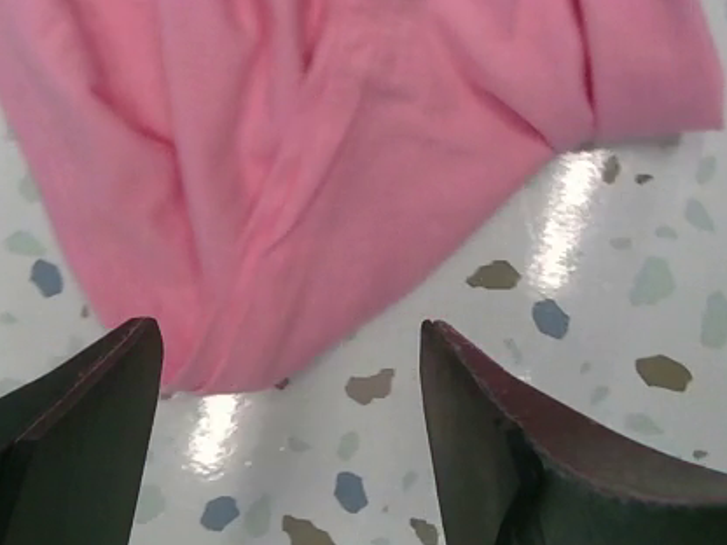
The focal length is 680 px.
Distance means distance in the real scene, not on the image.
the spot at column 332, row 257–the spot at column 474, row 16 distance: 99 mm
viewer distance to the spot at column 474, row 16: 234 mm
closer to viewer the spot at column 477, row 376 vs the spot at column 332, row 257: The spot at column 477, row 376
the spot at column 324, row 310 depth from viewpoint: 253 mm
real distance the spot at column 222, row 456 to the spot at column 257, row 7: 170 mm
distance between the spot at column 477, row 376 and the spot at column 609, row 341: 169 mm
